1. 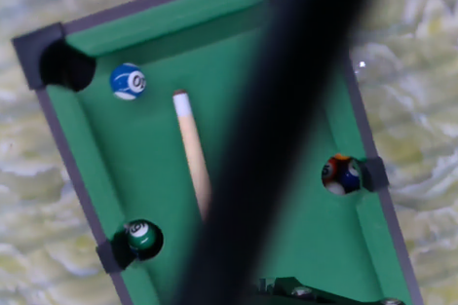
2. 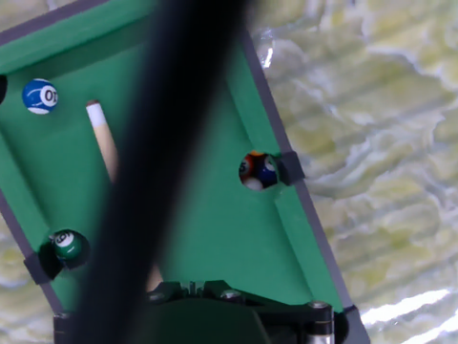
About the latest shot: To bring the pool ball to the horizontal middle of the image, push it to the right.
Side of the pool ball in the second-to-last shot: left.
